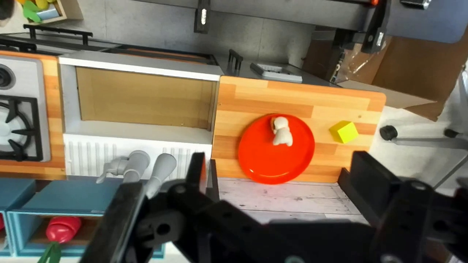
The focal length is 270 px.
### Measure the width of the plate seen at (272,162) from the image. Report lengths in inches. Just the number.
7.3

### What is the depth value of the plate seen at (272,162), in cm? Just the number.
65.5

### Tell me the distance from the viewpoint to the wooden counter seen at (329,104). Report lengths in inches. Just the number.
25.6

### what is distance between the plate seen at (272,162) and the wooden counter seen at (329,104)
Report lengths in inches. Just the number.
7.7

